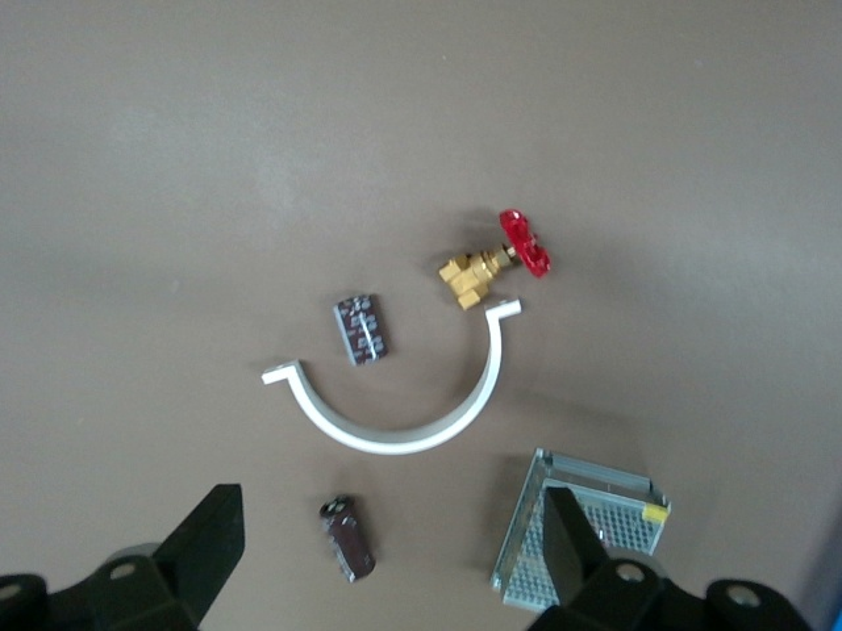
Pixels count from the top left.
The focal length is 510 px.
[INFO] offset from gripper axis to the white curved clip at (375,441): 0.028 meters to the left / 0.050 meters down
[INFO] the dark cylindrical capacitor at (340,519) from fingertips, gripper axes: 0.058 meters to the left / 0.116 meters down / 0.229 meters forward
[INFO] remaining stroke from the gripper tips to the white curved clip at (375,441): 0.226 meters
